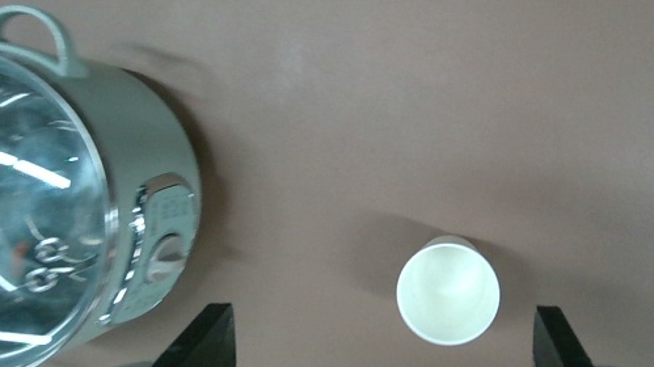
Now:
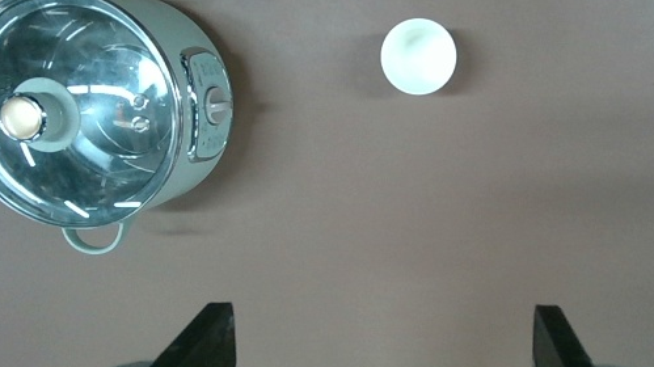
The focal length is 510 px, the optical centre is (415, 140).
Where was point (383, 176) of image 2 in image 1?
out of view
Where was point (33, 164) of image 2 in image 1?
out of view
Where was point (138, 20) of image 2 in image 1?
[97, 132]
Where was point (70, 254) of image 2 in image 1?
out of view
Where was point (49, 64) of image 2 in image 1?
out of view
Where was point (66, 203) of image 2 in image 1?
out of view
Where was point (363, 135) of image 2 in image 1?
[343, 331]
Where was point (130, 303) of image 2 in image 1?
out of view
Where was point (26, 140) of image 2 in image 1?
out of view
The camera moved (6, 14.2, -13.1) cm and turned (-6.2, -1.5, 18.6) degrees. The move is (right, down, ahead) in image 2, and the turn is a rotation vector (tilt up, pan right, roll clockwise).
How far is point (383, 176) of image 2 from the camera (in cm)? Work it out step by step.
Match in image 1: out of view, so can't triangulate
Depth by eye ≈ 62.7 cm
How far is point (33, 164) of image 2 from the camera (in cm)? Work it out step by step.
Match in image 1: out of view, so can't triangulate
Depth by eye ≈ 52.5 cm
